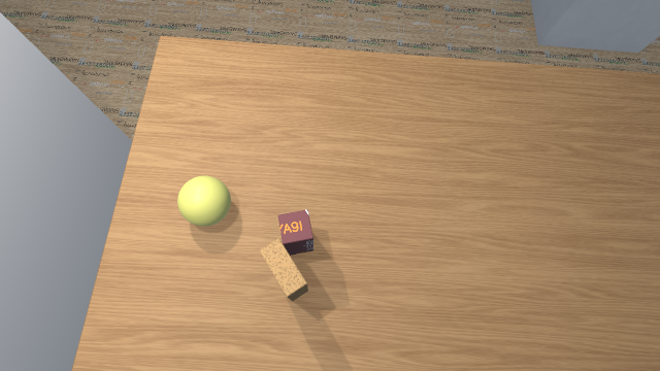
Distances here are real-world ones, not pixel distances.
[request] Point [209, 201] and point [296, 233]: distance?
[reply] 12 cm.
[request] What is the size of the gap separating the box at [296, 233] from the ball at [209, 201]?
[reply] 7 cm.
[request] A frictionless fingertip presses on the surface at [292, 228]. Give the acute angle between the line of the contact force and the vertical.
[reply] 0°.
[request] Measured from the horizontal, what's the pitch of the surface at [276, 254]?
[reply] 0°.
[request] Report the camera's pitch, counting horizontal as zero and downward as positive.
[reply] 70°.
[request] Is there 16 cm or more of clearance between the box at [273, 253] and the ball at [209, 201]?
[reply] No.
